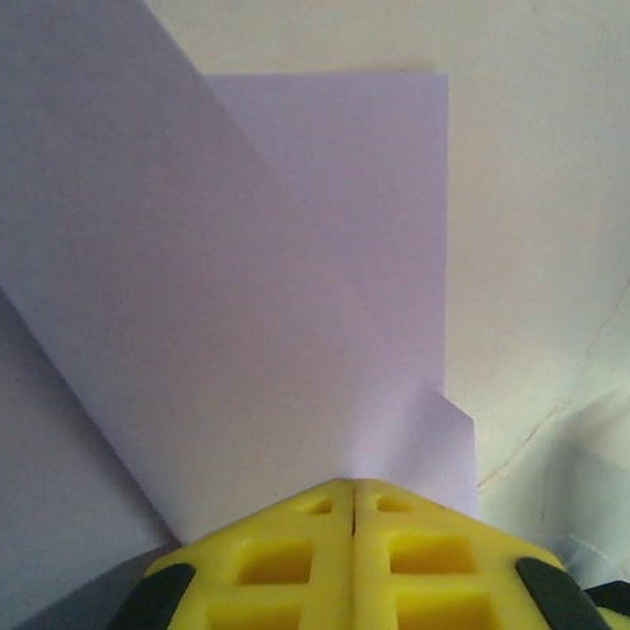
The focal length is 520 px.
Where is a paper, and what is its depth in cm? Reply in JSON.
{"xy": [189, 301], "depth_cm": 6.5}
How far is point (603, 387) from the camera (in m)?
0.160
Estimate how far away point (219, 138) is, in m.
0.063
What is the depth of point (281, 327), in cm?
7.5
